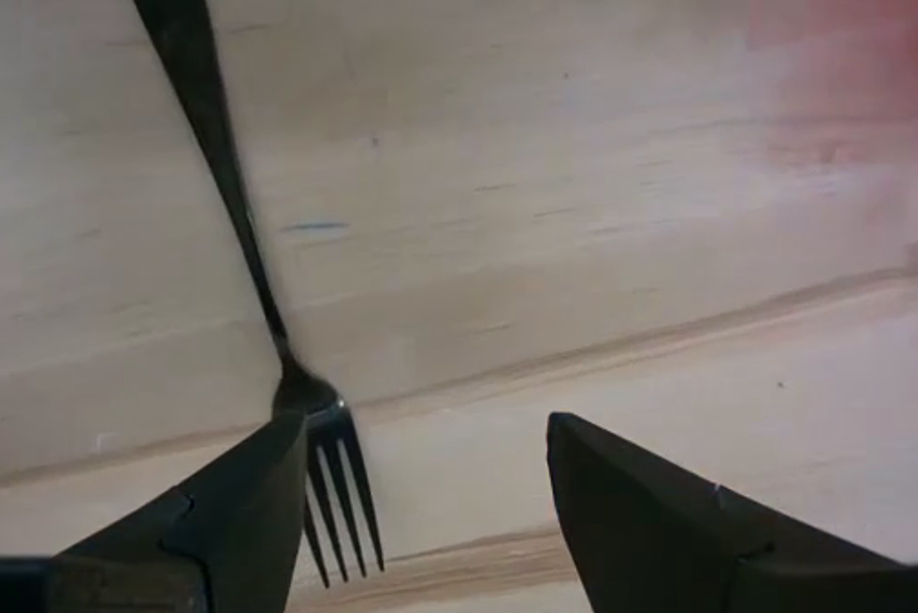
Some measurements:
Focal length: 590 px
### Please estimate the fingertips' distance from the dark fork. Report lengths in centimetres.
The distance from the fingertips to the dark fork is 12 centimetres.

